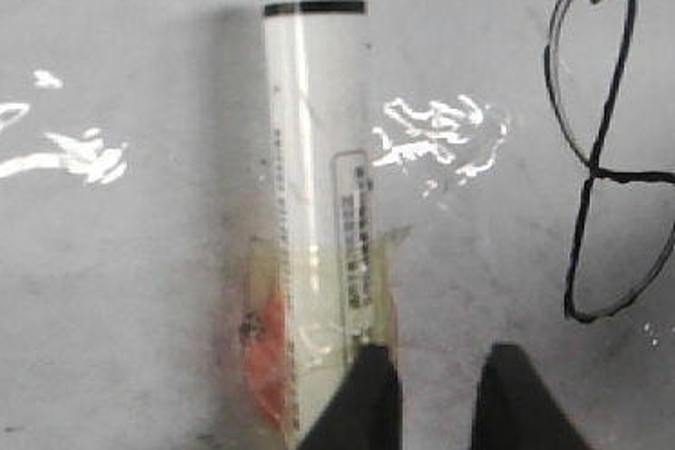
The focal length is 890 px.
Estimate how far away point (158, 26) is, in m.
0.14
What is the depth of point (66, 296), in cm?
13.5
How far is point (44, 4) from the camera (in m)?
0.13
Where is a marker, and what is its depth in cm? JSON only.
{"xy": [311, 4], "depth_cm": 13.1}
